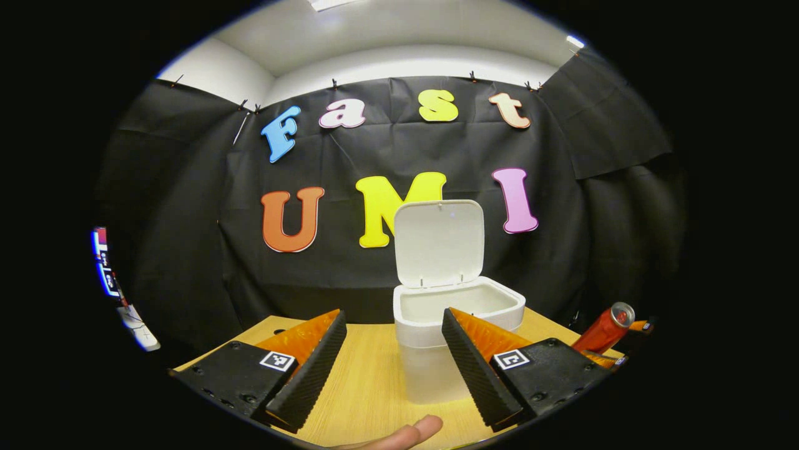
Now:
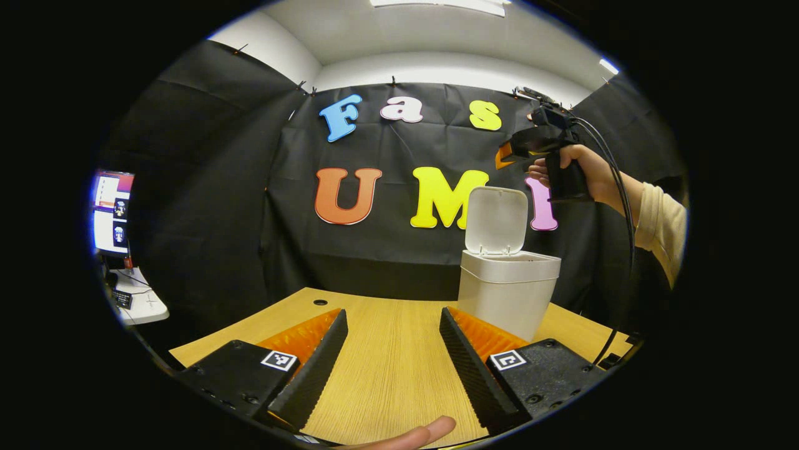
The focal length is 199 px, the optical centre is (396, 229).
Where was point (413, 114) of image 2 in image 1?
[354, 117]
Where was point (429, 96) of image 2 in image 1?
[372, 94]
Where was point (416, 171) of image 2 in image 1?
[359, 183]
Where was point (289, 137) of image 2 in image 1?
[234, 163]
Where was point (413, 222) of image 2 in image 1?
[362, 242]
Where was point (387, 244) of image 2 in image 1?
[337, 268]
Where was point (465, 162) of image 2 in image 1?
[416, 163]
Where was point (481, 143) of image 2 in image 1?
[435, 138]
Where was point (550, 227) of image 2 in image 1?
[529, 228]
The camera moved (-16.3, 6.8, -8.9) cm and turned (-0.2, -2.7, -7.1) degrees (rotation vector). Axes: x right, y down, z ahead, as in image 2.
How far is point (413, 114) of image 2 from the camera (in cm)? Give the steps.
Same point in image 1: (354, 117)
Lens distortion: too large to triangulate
Depth by eye ≈ 85.2 cm
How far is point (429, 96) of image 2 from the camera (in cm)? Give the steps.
Same point in image 1: (372, 94)
Lens distortion: too large to triangulate
Depth by eye ≈ 85.6 cm
